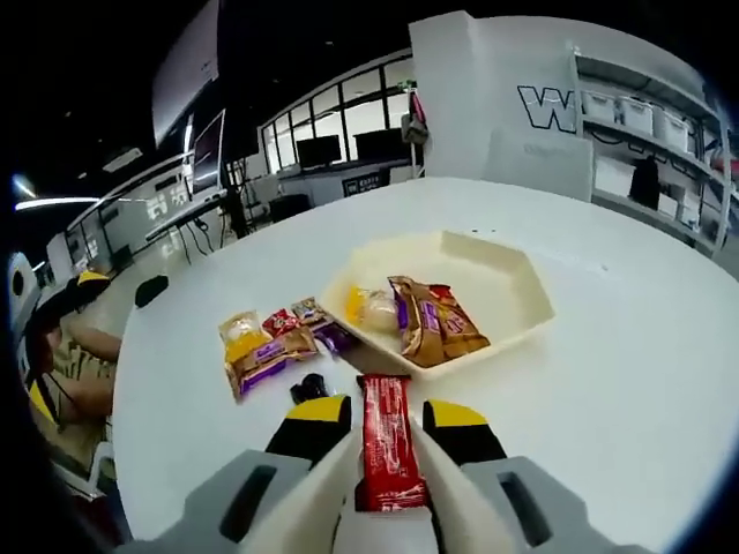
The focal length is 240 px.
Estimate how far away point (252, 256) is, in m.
0.42
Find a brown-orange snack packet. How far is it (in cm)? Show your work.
Position in the image: (419, 326)
Opposite edges: (399, 324), (437, 316)
Apparent size = √((437 − 399)² + (324 − 316)²) = 39 px
Actual size ≈ 2.8 cm
Depth = focal length × actual size / apparent size = 240 × 2.8 / 39 = 17.2 cm
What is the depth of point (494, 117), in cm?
177.8
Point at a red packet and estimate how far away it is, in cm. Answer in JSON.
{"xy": [394, 481], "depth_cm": 6.4}
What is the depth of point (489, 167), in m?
2.12
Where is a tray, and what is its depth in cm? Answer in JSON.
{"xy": [493, 282], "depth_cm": 24.8}
